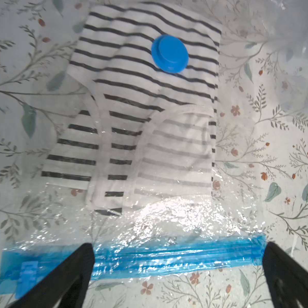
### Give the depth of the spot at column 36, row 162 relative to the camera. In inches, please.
8.5 inches

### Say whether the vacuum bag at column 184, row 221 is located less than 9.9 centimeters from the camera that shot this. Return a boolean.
false

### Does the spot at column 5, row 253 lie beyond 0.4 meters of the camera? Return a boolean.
false

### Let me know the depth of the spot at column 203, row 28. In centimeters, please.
25.6 centimeters

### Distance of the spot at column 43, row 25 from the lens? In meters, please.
0.242 meters

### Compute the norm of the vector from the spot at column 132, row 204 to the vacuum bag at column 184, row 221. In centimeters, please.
6.7 centimeters

